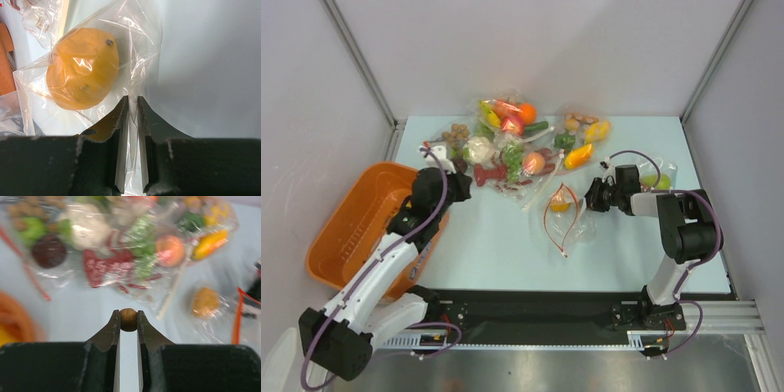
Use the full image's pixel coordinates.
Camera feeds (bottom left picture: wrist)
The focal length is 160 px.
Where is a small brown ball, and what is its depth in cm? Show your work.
Position in the image: (129, 320)
Edges: (128, 308), (128, 331)
Size in the image = 331 - 308 = 23 px
True size ~ 1.9 cm
Distance from the camera = focal length * true size / size in the image = 160 * 1.9 / 23 = 13.2 cm
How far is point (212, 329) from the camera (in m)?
0.421
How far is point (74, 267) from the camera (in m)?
0.362
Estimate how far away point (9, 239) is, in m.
0.343
